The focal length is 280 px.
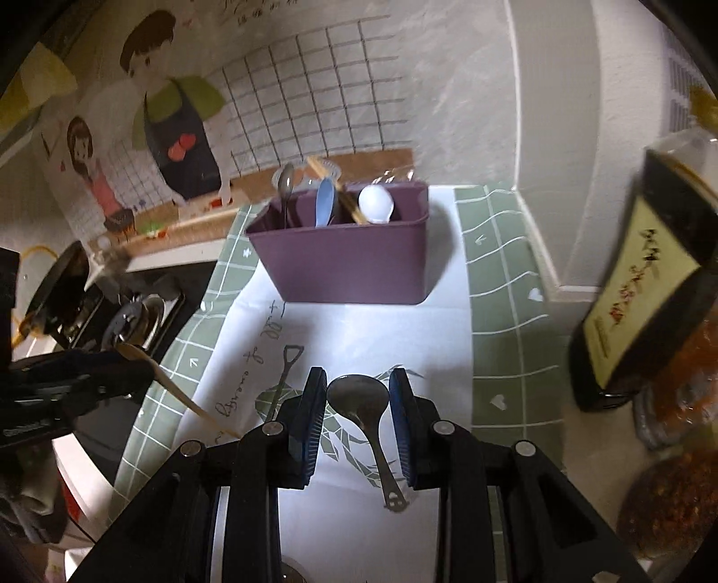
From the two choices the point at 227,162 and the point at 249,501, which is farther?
the point at 227,162

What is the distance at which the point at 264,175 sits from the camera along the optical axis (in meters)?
0.40

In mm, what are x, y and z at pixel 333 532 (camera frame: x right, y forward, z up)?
(-19, 161, -178)

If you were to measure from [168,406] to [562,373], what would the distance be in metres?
0.42

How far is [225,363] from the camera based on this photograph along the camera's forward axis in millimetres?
296

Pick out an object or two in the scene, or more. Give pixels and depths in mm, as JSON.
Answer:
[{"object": "metal spoon", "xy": [359, 399], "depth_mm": 118}]

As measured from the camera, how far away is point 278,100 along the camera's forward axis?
0.961 ft

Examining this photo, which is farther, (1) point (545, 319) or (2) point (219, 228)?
(2) point (219, 228)

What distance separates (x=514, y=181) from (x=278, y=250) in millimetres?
328

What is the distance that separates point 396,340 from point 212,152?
1.378 ft

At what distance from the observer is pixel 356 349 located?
0.28m

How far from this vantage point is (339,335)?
0.954 feet

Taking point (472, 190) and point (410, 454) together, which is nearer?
point (410, 454)

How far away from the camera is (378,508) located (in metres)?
0.17

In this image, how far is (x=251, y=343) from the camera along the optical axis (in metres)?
0.31

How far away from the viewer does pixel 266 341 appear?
0.31 m

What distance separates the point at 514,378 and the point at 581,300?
9.8cm

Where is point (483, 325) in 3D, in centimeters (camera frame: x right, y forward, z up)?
(12.7, 25.8, -2.1)
